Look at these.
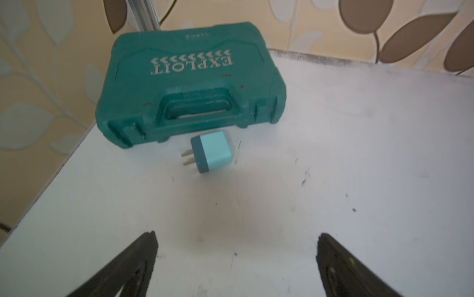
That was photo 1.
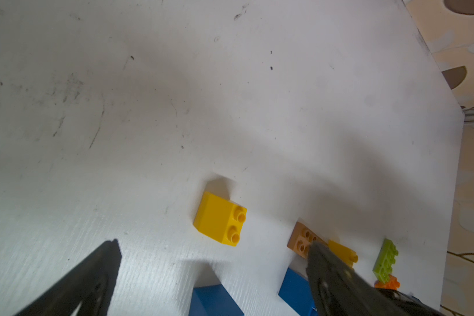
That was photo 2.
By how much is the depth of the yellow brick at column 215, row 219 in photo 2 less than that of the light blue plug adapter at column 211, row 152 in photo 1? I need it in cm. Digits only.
3.7
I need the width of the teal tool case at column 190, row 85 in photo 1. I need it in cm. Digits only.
23.4
